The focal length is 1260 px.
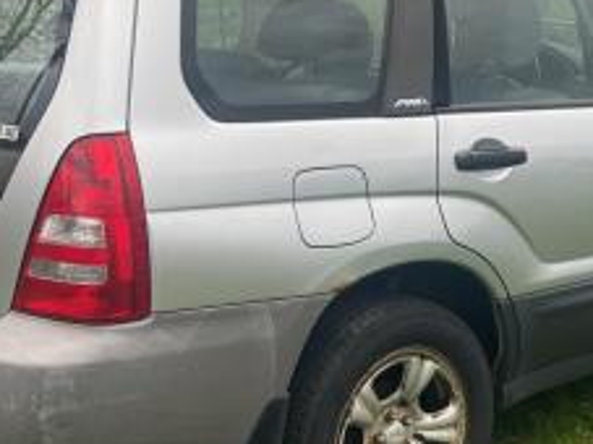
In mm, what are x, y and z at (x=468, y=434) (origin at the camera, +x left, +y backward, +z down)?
(-476, -3475, 585)

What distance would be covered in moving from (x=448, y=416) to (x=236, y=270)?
87 centimetres

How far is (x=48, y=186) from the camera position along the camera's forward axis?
280 cm

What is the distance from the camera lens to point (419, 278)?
11.0ft

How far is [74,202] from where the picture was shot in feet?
9.12

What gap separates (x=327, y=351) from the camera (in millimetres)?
3118

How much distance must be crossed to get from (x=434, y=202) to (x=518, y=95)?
53 cm

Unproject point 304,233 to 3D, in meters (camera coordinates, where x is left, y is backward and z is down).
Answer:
(-0.02, -3.00, 0.03)

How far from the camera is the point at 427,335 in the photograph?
3.29 m

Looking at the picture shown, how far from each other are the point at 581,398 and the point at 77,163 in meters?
2.41

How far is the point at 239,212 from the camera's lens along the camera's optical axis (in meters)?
2.90

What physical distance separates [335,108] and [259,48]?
0.80ft

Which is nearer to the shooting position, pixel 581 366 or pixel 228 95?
pixel 228 95

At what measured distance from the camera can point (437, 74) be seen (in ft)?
11.1

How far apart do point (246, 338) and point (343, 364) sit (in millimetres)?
308

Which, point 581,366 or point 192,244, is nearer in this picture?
point 192,244

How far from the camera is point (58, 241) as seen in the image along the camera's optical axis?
9.19 ft

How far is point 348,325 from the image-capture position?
3148mm

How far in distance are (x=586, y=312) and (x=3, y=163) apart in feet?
5.81

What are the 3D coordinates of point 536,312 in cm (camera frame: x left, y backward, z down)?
(-68, -357, 26)
